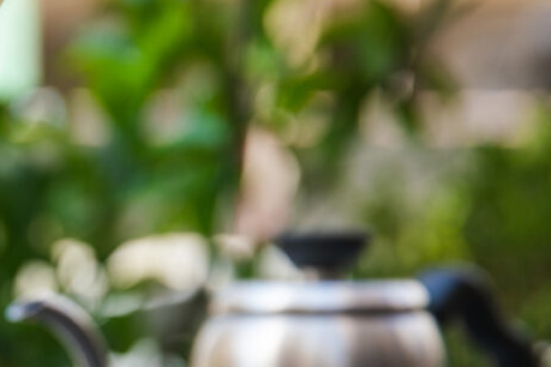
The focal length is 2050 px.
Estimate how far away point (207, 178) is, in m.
1.108
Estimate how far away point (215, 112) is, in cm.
112.9
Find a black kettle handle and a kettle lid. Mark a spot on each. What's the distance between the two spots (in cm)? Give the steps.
Black kettle handle: at (499, 344), depth ≈ 84.8 cm
Kettle lid: at (323, 281), depth ≈ 80.3 cm
Offset in the image plane ≈ 8.4 cm
Depth offset = 84.8 - 80.3 = 4.5 cm
Straight-line distance = √(offset in the image plane² + depth offset²) = √(8.4² + 4.5²) = 9.5 cm
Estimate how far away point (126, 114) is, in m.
1.125
